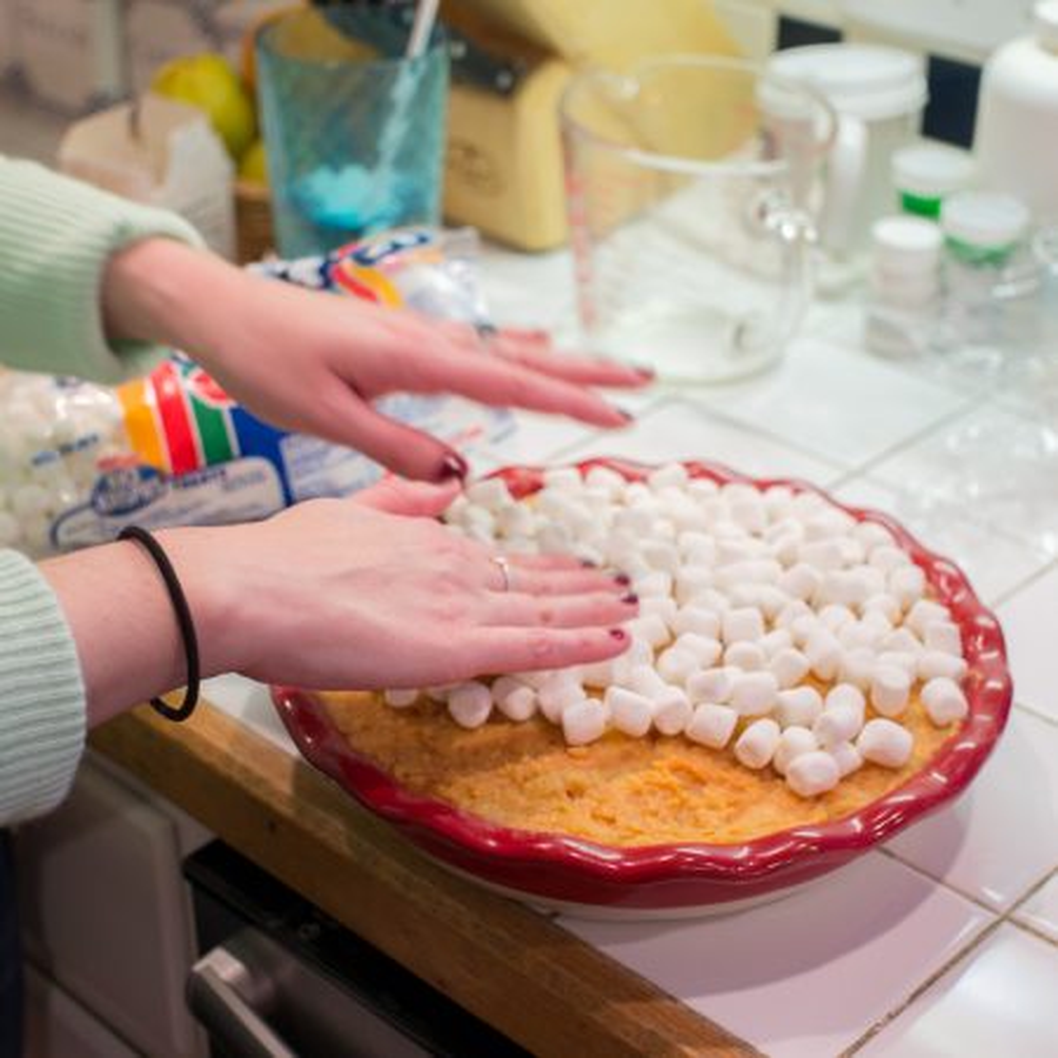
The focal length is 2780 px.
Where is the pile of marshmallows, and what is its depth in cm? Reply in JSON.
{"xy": [730, 624], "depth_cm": 102.8}
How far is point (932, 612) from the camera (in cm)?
103.6
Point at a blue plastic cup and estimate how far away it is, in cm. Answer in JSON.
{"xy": [349, 125], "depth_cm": 134.2}
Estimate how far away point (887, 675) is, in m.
0.999
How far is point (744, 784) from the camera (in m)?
0.974
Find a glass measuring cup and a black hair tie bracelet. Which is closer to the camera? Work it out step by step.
Glass measuring cup: pixel (692, 212), depth ≈ 137.0 cm
Black hair tie bracelet: pixel (179, 619), depth ≈ 91.9 cm
Depths: 91.9 < 137.0
Closer: black hair tie bracelet
